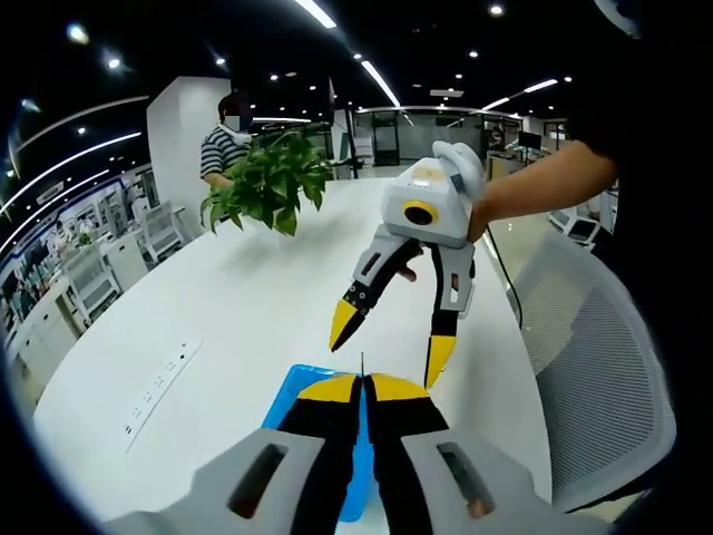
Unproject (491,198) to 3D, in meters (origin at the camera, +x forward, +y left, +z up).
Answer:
(0.230, -0.148, 0.080)

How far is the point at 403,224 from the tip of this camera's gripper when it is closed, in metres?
0.13

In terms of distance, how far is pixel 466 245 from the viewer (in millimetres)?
199

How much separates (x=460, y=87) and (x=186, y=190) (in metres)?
5.66

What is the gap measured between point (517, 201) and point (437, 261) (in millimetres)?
134

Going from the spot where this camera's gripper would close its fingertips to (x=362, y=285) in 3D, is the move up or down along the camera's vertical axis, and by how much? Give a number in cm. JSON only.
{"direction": "up", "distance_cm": 4.3}

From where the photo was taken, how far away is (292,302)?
46.3 cm

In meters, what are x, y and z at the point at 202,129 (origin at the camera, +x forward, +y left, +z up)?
(2.213, 2.151, 1.877)

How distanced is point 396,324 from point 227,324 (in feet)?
1.07

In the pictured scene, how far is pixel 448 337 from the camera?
7.14 inches

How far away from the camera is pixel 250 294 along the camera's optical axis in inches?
19.60

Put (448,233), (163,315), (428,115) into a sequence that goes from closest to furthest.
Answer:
(448,233) < (163,315) < (428,115)

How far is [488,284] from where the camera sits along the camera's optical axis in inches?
17.74

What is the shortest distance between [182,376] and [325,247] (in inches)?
19.90

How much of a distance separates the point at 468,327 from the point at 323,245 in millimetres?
472

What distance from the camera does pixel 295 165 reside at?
0.58 metres

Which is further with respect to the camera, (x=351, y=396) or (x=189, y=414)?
(x=189, y=414)

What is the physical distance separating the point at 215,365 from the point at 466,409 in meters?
0.39

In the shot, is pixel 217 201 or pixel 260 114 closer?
pixel 217 201

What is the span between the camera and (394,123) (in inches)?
208.37

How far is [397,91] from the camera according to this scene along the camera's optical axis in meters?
4.34

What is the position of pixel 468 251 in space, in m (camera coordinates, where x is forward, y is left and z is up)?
(0.198, -0.097, 0.016)

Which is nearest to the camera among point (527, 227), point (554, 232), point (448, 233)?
point (448, 233)

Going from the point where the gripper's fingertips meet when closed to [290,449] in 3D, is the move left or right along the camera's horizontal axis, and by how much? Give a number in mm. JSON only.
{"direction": "left", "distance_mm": 23}

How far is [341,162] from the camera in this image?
1.81m

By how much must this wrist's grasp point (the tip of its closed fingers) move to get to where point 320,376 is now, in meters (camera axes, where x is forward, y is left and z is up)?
(0.147, 0.054, -0.071)

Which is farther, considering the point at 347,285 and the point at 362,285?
the point at 347,285
